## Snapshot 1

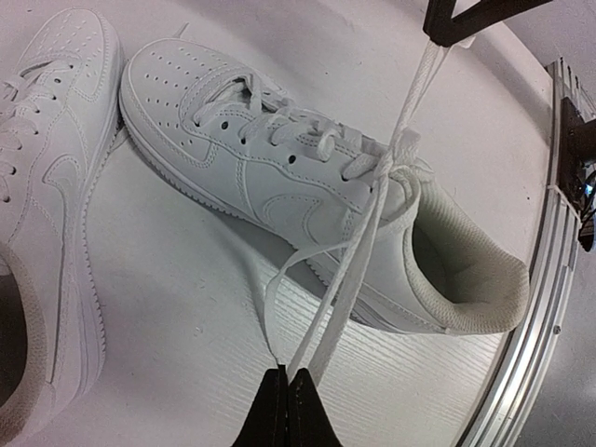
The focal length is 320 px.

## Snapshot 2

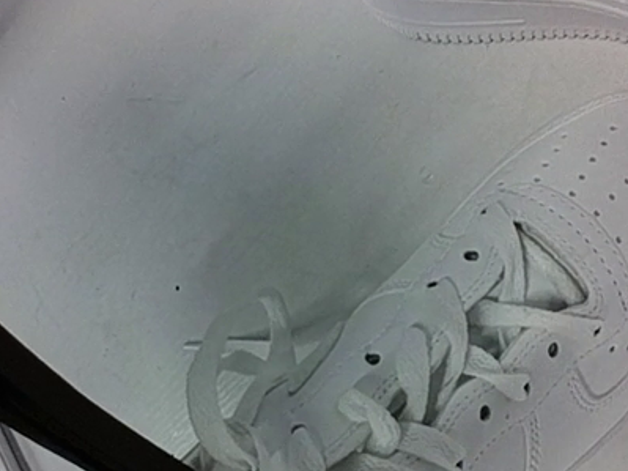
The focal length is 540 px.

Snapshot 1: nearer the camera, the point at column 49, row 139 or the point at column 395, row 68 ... point at column 49, row 139
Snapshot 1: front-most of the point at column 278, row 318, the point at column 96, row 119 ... point at column 96, row 119
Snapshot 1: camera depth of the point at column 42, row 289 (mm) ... 107
